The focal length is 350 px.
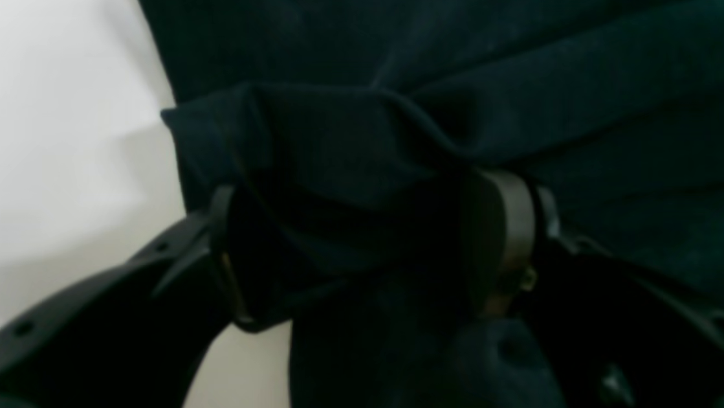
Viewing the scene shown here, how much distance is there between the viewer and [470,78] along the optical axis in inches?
4.32

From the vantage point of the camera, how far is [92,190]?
150mm

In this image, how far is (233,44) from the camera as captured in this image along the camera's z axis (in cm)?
12.5

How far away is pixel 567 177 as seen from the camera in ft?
0.37

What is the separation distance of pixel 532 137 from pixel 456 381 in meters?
0.08

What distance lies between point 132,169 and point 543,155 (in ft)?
0.51

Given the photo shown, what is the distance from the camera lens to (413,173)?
11.1cm

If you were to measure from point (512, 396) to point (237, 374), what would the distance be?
10.6 centimetres

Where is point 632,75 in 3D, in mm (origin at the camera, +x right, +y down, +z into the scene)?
(84, -40, 105)

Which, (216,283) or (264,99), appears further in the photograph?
(264,99)

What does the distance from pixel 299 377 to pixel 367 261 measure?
0.05 metres

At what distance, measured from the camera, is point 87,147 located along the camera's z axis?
150 millimetres

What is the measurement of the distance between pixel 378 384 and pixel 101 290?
0.09 metres

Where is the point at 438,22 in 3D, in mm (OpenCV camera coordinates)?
(26, -62, 119)

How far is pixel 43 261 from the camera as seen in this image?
15.7 cm

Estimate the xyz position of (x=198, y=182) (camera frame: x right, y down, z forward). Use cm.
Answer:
(-5.7, -0.7, 12.6)

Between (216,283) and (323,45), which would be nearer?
(216,283)

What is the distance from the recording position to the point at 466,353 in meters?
0.11

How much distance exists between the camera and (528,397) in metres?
0.11

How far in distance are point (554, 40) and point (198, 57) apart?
0.12 metres

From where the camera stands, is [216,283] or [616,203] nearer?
[216,283]
